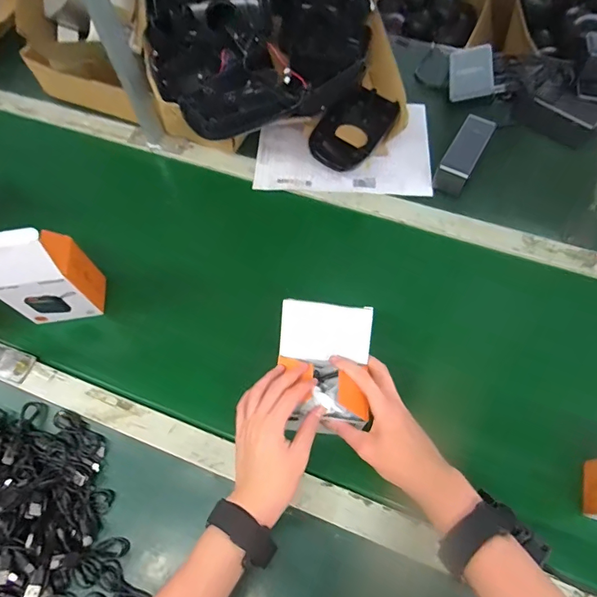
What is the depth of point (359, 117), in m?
0.633
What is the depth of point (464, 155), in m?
0.640
